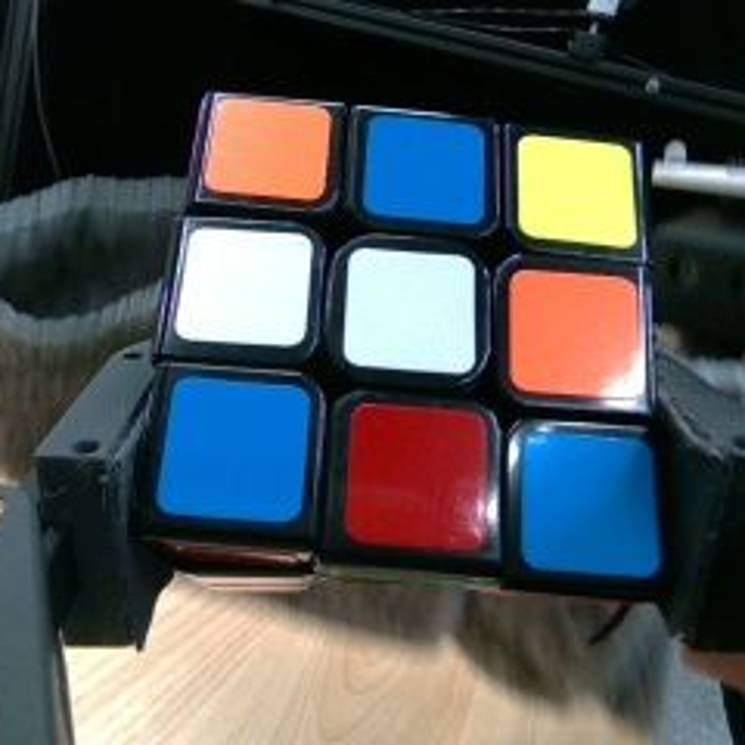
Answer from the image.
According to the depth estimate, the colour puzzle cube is 8.5cm from the camera.
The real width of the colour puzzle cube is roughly 6.4cm.
